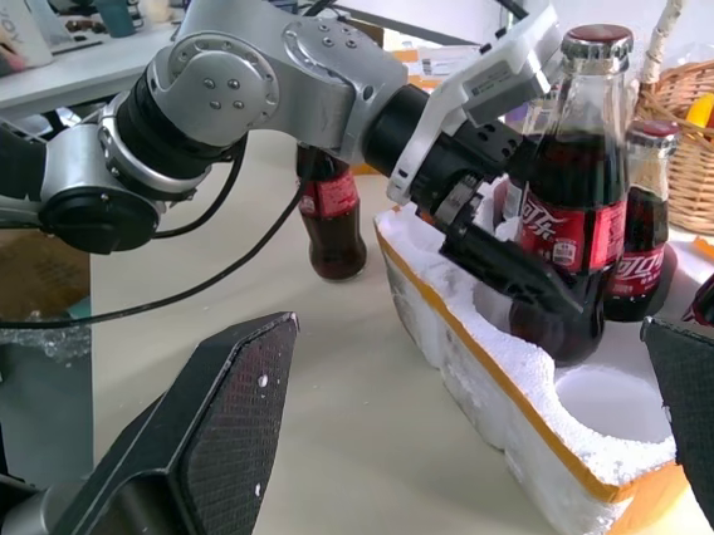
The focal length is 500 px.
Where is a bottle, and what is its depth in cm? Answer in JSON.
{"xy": [573, 207], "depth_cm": 23.8}
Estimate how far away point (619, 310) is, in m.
0.304
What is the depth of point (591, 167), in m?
0.227
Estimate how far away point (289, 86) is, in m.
0.236
